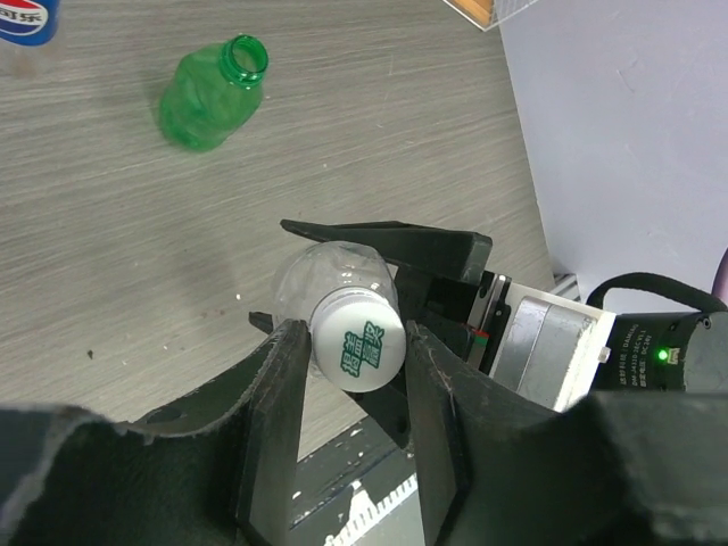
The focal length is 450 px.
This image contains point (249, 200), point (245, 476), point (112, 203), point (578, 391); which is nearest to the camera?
point (245, 476)

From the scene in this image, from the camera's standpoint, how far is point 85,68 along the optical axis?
0.36 m

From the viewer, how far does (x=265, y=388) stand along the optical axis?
0.291ft

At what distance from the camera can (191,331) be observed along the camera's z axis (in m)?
0.41

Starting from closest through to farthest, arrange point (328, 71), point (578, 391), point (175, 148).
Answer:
point (578, 391)
point (175, 148)
point (328, 71)

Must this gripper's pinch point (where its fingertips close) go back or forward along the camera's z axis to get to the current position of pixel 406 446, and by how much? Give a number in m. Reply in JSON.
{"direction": "forward", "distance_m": 0.048}

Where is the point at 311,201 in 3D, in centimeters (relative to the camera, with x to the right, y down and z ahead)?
(-5.9, -8.0, 48.6)

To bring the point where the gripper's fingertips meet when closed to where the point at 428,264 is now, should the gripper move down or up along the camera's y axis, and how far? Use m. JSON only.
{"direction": "up", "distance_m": 0.023}

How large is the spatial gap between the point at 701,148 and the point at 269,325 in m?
0.61

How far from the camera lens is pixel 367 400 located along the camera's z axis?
217 mm

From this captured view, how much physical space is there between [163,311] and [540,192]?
24.59 inches

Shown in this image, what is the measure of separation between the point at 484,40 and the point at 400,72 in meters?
0.18

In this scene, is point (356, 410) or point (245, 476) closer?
point (245, 476)

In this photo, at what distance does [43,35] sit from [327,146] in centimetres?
26.8

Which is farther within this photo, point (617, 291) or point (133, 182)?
point (617, 291)

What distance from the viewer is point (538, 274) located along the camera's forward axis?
2.386ft

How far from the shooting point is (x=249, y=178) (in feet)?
1.46

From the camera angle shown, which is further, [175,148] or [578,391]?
[175,148]

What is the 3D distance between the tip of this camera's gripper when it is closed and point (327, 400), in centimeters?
37.1

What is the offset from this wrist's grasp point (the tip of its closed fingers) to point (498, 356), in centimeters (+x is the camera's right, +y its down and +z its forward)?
(4.9, 1.0, 0.3)

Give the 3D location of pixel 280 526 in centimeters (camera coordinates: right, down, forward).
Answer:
(-1.9, 5.6, 9.9)

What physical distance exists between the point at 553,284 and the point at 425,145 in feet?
1.14

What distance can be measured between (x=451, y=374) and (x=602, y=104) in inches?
26.98

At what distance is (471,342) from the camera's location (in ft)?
0.64

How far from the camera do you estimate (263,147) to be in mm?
454

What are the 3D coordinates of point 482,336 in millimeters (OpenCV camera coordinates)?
(52, 27, 197)

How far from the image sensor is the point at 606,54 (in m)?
0.61
